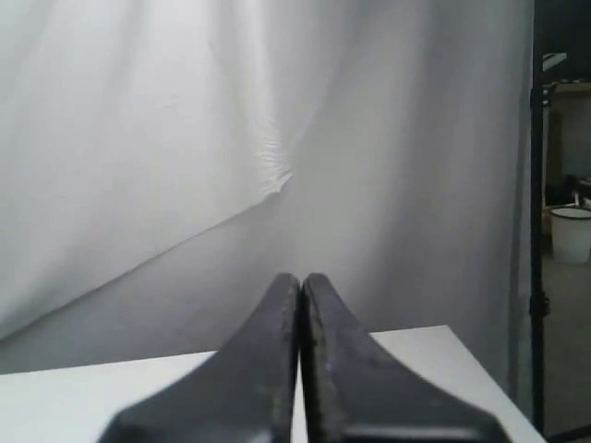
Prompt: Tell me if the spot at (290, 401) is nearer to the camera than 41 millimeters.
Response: No

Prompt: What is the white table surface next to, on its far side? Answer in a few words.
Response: A pale hanging sheet

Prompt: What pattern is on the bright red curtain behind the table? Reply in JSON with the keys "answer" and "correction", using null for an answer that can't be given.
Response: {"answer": null, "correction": "The curtain behind the table is not red; it is plain white or grey, with no printed pattern."}

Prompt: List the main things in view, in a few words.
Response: Dark gripper fingers, white table, pale curtain, dark pole, white bucket

